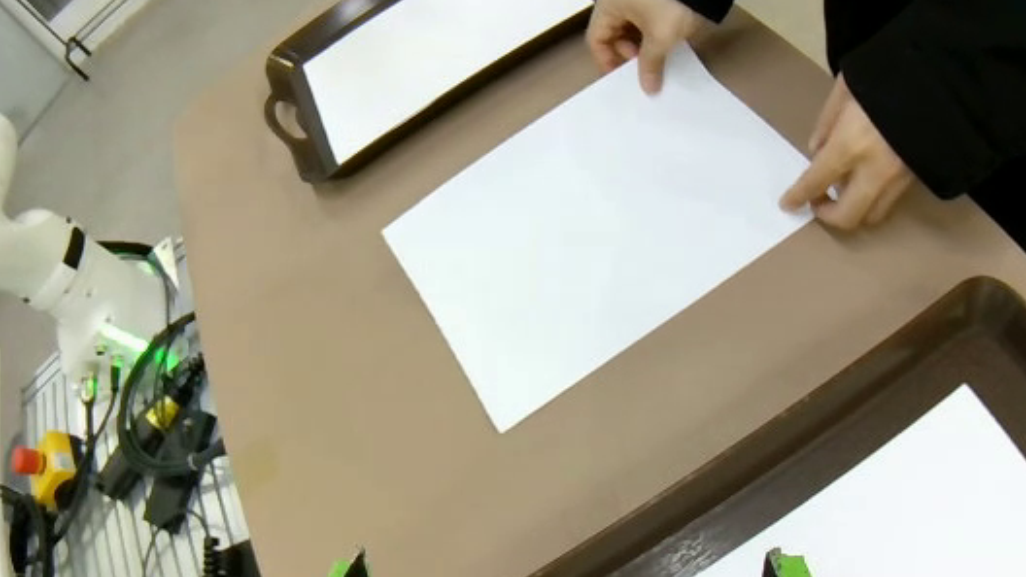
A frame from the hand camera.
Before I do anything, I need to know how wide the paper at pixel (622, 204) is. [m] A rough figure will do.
0.30 metres.
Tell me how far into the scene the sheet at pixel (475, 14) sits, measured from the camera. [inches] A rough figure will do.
27 inches.
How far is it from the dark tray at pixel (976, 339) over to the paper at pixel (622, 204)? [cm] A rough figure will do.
28 centimetres.
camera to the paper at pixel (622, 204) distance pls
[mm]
527 millimetres.
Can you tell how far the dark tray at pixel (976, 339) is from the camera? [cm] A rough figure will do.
40 centimetres.
